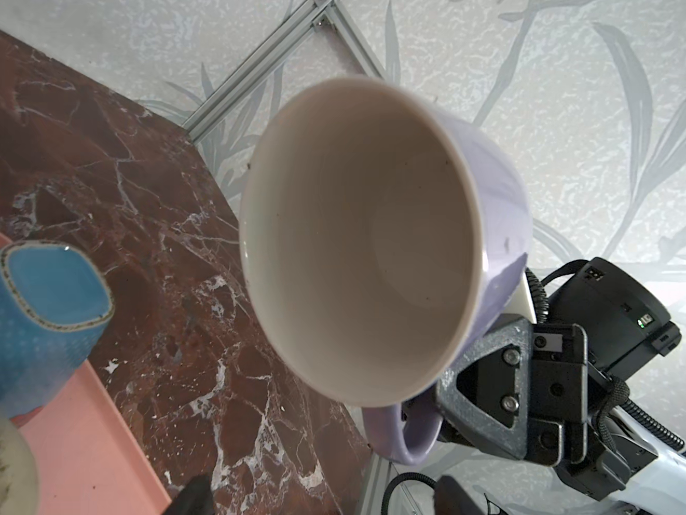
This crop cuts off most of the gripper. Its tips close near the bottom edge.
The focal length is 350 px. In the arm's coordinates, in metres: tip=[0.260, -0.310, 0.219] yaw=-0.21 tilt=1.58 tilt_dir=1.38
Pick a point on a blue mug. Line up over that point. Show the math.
Blue mug: at (9, 320)
Where the gripper would land: below the image
Error right in the image: about -0.092 m
Error up in the image: about 0.076 m
Image right, in the arm's axes = (cos(yaw), sin(yaw)) = (cos(-0.21), sin(-0.21)) = (0.978, -0.208)
Image up, in the arm's axes = (-sin(yaw), cos(yaw)) = (0.208, 0.978)
Move = error right * image right + error up * image up = -0.092 * (0.978, -0.208) + 0.076 * (0.208, 0.978) = (-0.074, 0.093) m
Goal = tip + move = (0.260, -0.310) + (-0.074, 0.093) = (0.186, -0.217) m
Distance to move = sqrt((-0.074)^2 + 0.093^2) = 0.119 m
Lined up before moving (within 0.02 m)? 0.119 >= 0.02, so no
